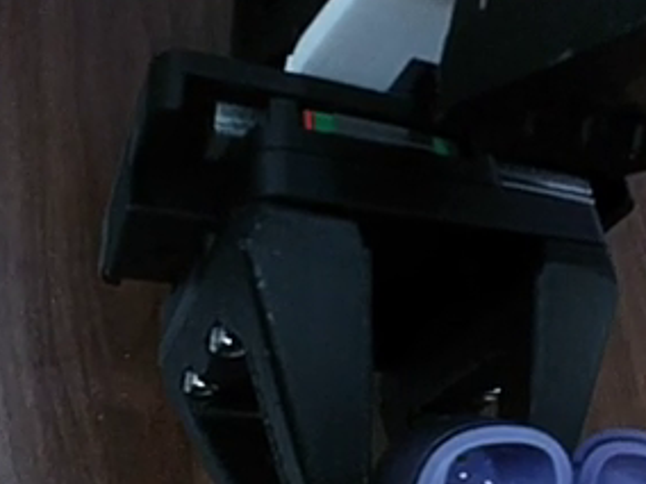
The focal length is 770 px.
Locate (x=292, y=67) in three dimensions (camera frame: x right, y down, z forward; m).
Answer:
(-0.006, -0.031, 0.137)

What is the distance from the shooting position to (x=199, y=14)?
392 millimetres

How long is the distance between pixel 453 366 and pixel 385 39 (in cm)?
6.5

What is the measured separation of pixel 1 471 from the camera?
0.929ft

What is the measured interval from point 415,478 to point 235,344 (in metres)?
0.041

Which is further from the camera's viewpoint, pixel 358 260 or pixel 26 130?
pixel 26 130

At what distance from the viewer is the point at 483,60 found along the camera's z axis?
3.67 inches

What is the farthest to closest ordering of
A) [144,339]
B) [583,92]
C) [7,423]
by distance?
[144,339] > [7,423] > [583,92]

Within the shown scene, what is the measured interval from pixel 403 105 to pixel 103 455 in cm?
22.3

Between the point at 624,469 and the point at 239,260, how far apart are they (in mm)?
65

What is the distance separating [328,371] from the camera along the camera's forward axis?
0.375 feet

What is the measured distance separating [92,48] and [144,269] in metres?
0.242

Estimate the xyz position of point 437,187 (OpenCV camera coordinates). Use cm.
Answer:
(1.9, -0.9, 13.0)

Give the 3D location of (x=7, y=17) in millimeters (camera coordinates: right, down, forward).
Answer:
(-161, -107, 354)

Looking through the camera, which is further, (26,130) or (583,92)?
(26,130)

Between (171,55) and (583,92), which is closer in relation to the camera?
(583,92)

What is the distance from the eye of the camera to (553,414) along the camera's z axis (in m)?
0.124

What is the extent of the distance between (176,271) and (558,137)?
0.280 ft

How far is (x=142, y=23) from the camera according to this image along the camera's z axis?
37.8 centimetres

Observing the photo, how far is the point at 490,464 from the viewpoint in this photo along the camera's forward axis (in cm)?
10.8

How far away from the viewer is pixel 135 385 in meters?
0.314

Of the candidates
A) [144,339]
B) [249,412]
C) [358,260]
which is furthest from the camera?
[144,339]

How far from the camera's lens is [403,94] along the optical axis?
0.448 ft
